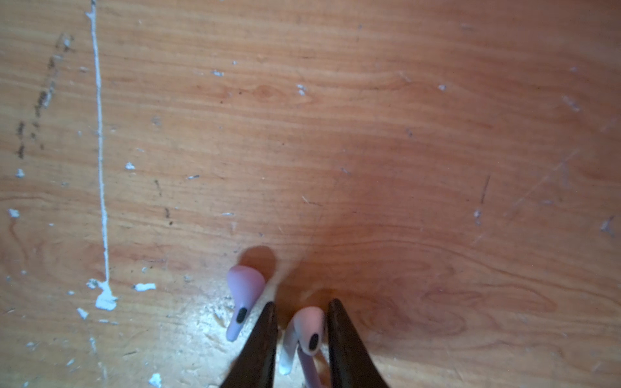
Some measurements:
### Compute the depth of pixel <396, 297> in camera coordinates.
9.6 cm

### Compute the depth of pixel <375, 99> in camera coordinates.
9.2 cm

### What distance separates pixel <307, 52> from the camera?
9.2 cm

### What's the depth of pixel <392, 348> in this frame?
9.7 cm

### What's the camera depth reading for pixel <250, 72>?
9.4 cm

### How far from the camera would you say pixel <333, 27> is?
9.1 cm

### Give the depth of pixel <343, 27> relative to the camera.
9.1 cm

